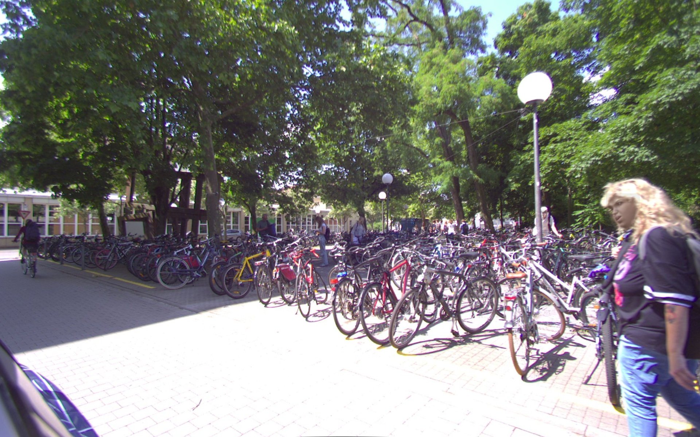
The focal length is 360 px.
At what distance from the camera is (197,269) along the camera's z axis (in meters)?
9.21

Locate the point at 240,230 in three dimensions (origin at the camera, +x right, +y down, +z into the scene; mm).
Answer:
(-14546, 1781, 50872)

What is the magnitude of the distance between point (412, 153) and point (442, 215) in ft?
88.6

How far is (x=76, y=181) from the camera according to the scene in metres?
12.8

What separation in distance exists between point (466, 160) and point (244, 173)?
16.4 metres

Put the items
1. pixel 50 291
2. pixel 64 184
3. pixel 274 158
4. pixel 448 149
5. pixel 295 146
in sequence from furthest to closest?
pixel 448 149
pixel 274 158
pixel 295 146
pixel 64 184
pixel 50 291

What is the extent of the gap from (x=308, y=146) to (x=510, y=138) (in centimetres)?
1427

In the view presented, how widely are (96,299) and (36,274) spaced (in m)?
5.11

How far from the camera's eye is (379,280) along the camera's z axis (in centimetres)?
941

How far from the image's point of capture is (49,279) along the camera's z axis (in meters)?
11.0

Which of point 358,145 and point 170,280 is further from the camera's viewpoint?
point 358,145

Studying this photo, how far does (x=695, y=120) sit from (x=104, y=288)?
19136 millimetres

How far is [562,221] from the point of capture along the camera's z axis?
29517 mm

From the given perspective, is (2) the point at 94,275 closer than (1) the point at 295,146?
Yes

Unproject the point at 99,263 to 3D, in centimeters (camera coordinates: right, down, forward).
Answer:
(-843, 154, 1253)

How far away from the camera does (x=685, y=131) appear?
1350 cm

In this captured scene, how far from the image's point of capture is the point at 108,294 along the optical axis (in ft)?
27.3

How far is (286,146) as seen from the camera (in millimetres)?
19270

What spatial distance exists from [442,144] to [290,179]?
14754 millimetres

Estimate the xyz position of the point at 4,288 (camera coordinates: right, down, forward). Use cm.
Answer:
(-878, 179, 939)

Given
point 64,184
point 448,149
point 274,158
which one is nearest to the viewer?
point 64,184

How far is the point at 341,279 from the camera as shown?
9.73m

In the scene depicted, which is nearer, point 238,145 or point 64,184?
point 64,184
